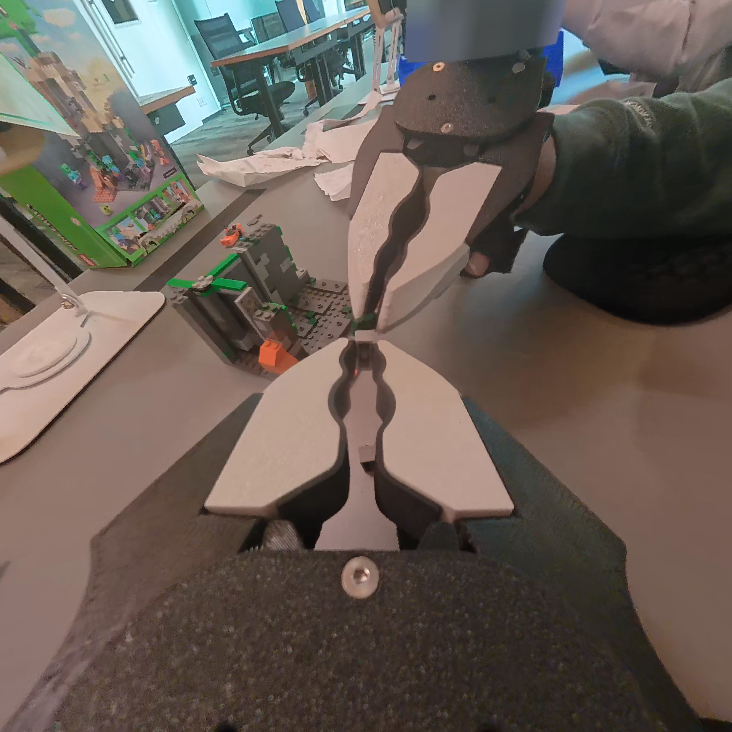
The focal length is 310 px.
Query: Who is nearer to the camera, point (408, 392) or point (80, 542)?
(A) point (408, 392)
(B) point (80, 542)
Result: A
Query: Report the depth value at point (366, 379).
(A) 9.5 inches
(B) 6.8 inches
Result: A
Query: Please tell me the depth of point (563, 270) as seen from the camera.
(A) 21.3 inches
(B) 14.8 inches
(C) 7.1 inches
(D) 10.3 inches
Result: D
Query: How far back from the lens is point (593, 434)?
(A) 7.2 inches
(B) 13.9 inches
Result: A
